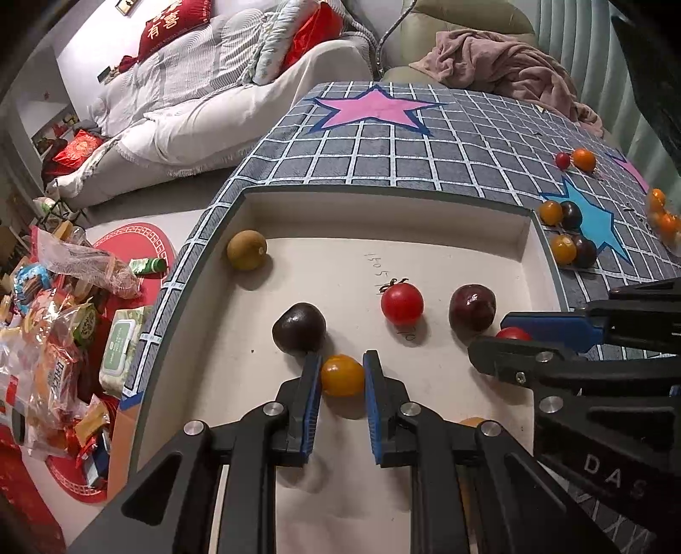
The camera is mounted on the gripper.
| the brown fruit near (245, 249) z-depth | 16 cm |
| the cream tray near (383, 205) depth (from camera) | 16 cm |
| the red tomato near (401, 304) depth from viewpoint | 13 cm |
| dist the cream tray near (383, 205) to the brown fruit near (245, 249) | 9 cm |
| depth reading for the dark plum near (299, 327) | 12 cm |
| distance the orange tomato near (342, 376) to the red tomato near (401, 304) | 5 cm |
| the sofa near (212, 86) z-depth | 102 cm |
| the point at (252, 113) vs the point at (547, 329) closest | the point at (547, 329) |
